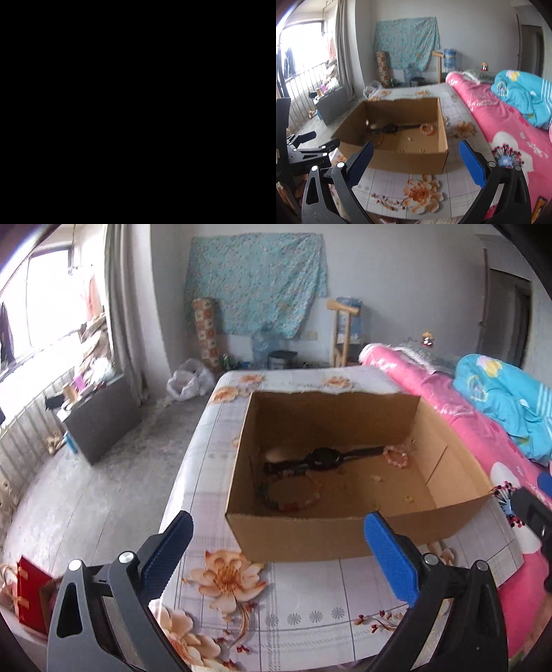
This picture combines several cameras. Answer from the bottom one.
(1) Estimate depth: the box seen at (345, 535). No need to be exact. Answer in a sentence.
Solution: The camera sees the box seen at (345, 535) at a depth of 17 cm.
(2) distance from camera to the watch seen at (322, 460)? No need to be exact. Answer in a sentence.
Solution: From the lens, the watch seen at (322, 460) is about 33 cm away.
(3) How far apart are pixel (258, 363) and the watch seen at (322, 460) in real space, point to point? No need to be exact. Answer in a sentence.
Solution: The vector from pixel (258, 363) to the watch seen at (322, 460) has a length of 177 cm.
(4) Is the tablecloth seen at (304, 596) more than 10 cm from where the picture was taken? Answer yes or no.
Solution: Yes.
